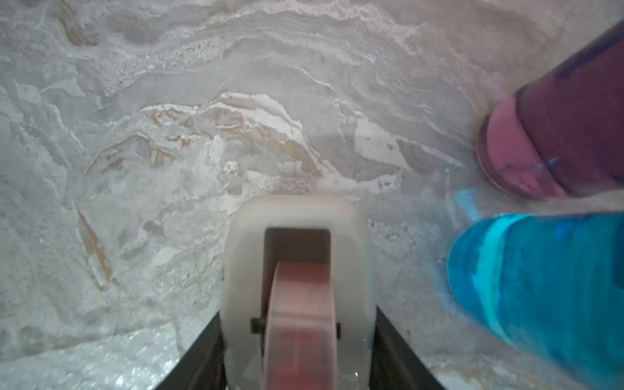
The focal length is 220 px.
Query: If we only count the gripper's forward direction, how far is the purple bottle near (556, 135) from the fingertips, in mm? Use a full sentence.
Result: Along the tool axis, the purple bottle near (556, 135) sits beyond the tool tip by 21 mm.
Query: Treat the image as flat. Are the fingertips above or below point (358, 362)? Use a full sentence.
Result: The fingertips appear above point (358, 362) in the image.
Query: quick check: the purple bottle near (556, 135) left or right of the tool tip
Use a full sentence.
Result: Compared with the jaws, the purple bottle near (556, 135) is off to the right.
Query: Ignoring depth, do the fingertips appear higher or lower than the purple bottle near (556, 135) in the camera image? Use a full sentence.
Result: The fingertips are lower in the camera image.
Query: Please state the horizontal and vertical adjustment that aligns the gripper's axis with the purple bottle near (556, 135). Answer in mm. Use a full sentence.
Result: To line the gripper up with the purple bottle near (556, 135) in its own frame, it should move 97 mm right and 69 mm up.
